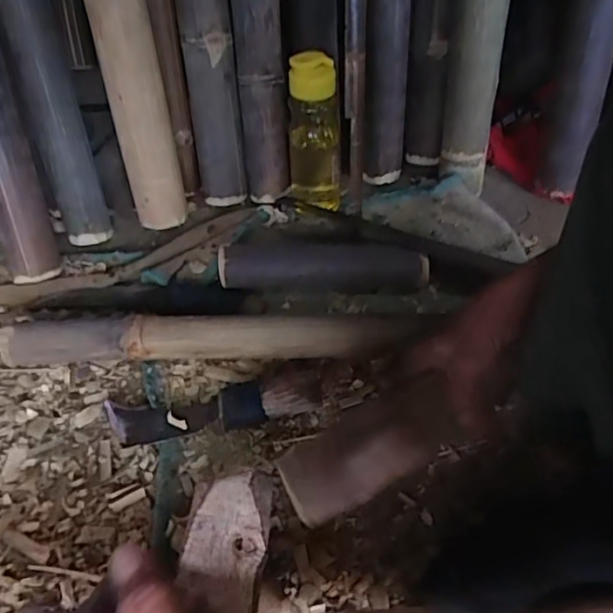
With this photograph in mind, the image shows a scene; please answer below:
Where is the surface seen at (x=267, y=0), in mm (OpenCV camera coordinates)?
(-49, -385, 733)

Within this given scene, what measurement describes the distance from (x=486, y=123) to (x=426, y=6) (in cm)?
17.2

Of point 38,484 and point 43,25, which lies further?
point 43,25

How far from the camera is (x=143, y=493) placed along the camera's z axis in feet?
1.909

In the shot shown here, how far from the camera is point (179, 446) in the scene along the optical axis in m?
0.607

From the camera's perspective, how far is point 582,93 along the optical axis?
74.4cm

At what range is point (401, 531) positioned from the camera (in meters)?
0.551

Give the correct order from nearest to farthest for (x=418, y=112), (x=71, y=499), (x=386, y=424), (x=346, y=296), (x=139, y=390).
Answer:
(x=386, y=424) < (x=71, y=499) < (x=139, y=390) < (x=346, y=296) < (x=418, y=112)

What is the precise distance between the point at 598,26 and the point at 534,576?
63.9 cm

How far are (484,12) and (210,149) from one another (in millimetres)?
390

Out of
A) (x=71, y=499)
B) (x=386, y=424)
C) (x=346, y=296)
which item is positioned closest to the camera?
(x=386, y=424)

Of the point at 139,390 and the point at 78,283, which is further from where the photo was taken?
the point at 78,283

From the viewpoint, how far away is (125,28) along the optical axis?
675 millimetres

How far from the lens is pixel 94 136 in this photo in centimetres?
96.7

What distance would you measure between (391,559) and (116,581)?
339 mm

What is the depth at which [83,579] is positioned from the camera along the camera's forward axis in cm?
52.2

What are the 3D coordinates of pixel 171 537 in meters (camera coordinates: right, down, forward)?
(-0.130, 0.223, 0.542)

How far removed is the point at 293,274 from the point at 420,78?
350mm

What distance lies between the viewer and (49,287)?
0.733 m

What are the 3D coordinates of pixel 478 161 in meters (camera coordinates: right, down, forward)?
(0.240, -0.201, 0.794)

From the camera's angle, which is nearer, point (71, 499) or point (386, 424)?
point (386, 424)

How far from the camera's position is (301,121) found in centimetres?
77.1

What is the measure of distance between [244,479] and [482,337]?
0.250m
